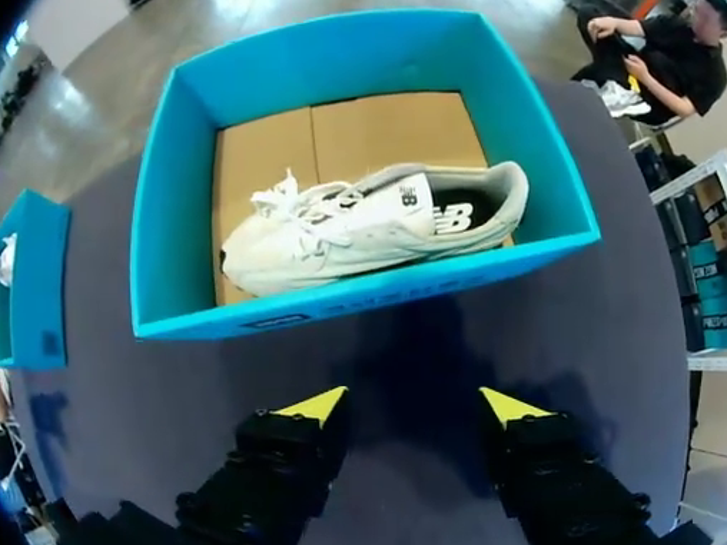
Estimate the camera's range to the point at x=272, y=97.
0.336 meters
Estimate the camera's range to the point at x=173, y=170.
0.262 meters
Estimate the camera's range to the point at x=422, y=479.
0.273 meters
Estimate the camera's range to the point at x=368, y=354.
0.306 meters
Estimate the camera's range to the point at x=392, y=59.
0.304 meters
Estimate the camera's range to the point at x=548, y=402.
0.279 meters
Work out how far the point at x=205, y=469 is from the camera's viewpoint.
0.287 meters
